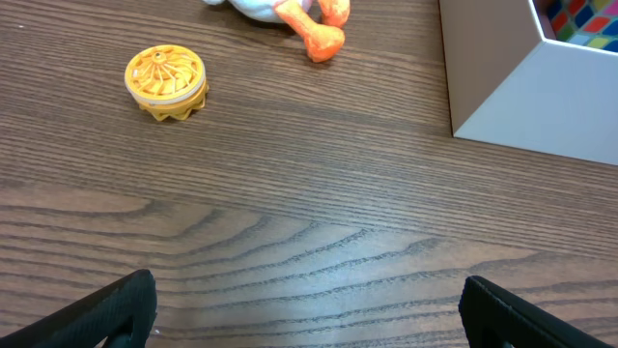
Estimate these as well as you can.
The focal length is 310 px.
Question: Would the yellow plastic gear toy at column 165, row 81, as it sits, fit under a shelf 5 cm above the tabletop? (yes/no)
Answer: Yes.

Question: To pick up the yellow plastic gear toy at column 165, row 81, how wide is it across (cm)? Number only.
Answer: 5.0

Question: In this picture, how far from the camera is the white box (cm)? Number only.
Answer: 19.2

